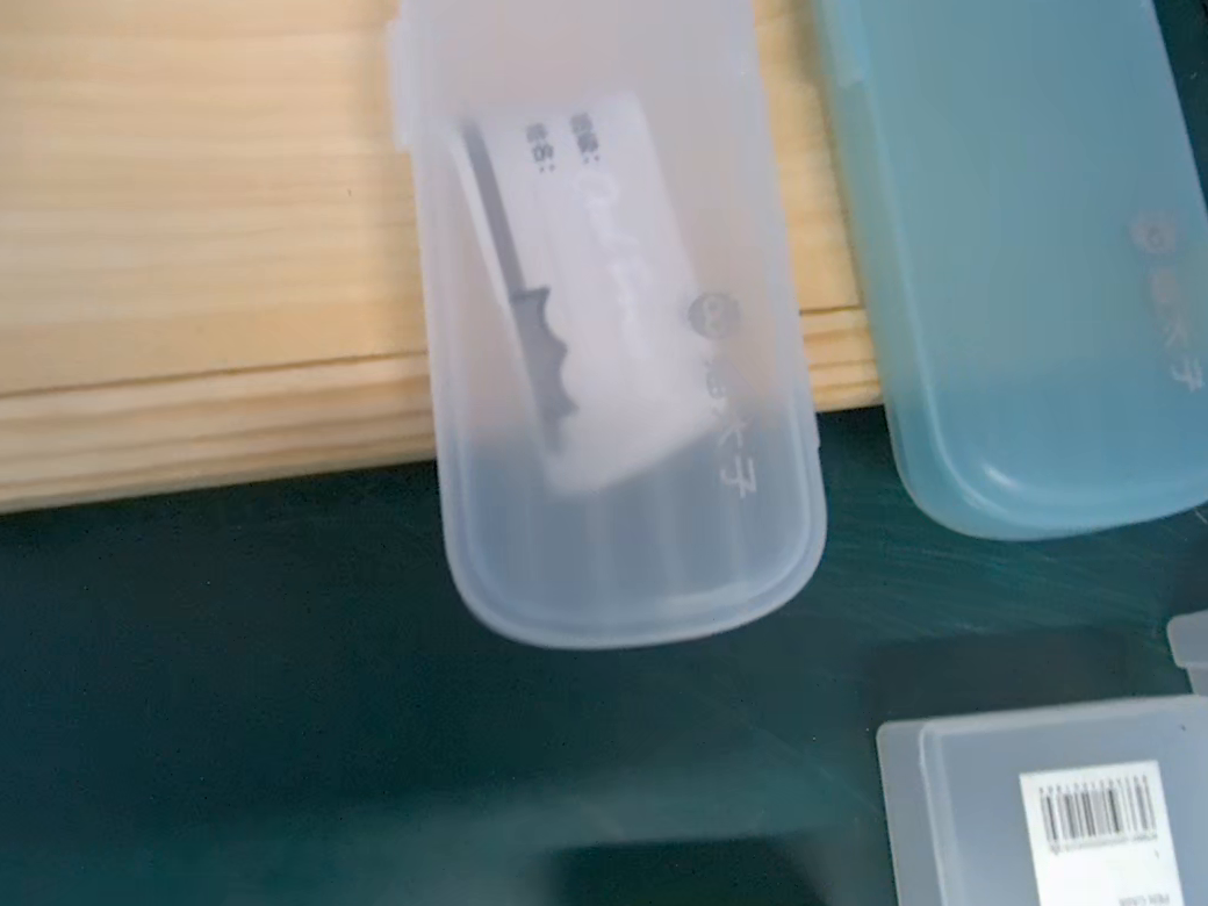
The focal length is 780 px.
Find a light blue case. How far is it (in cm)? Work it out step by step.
Position in the image: (1049, 311)
Edges: (840, 165), (1177, 98)
Apparent size = sqrt((1177 - 840)^2 + (165 - 98)^2) = 344 px
Actual size ≈ 7.6 cm
Depth = focal length * actual size / apparent size = 780 * 7.6 / 344 = 17.2 cm
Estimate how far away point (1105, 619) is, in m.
0.194
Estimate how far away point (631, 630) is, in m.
0.142
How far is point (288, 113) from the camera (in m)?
0.172
